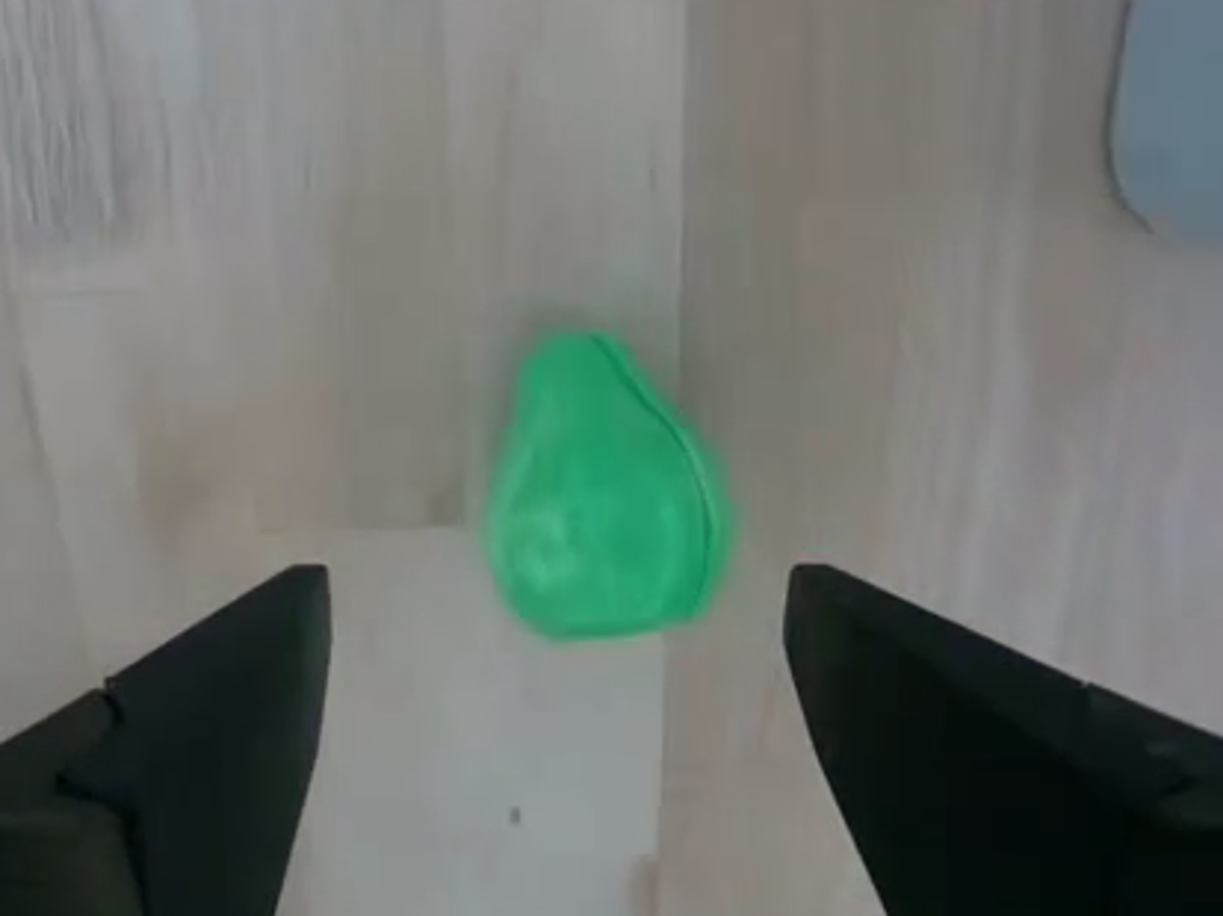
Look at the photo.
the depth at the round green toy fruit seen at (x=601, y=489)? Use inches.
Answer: 6.8
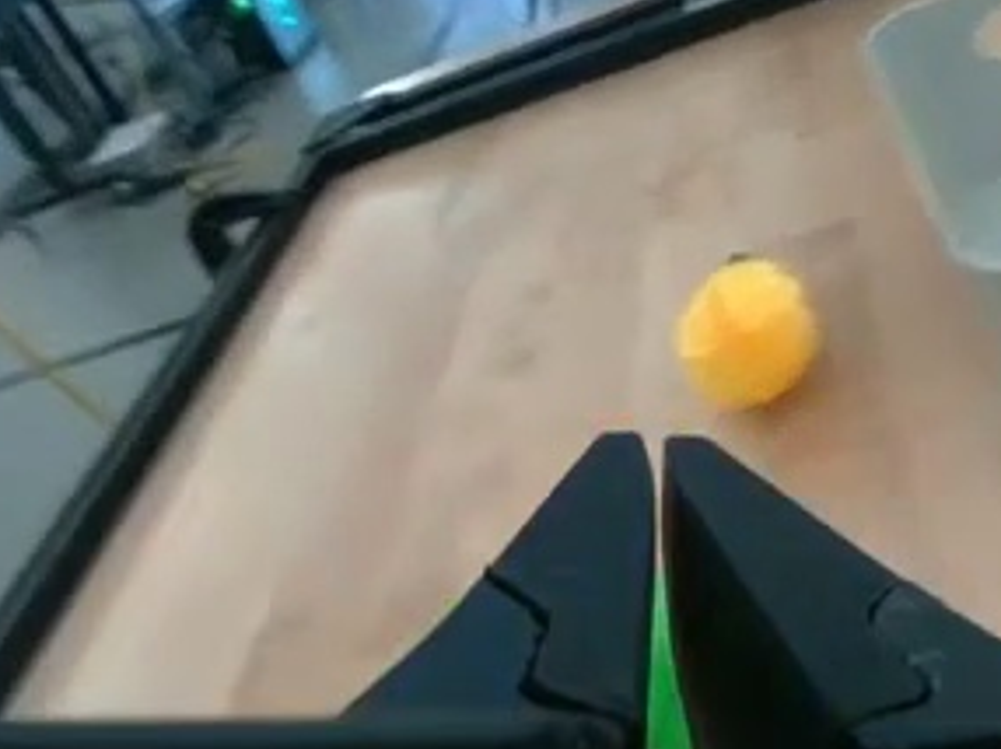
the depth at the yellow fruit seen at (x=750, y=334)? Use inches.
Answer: 14.7
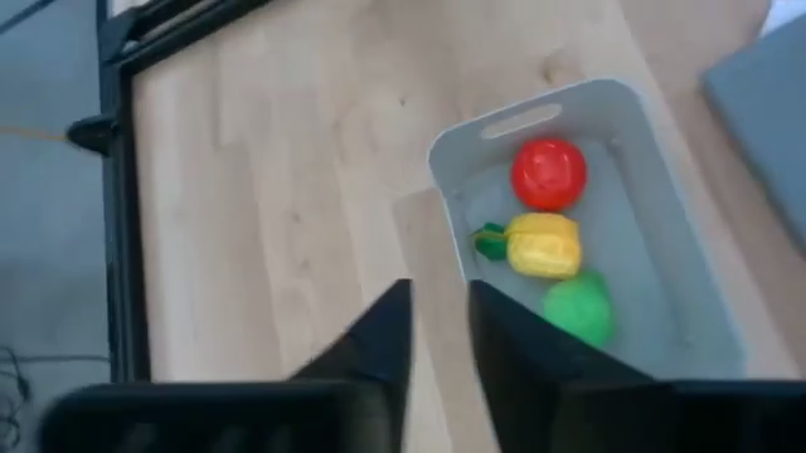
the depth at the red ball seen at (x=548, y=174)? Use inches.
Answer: 11.2
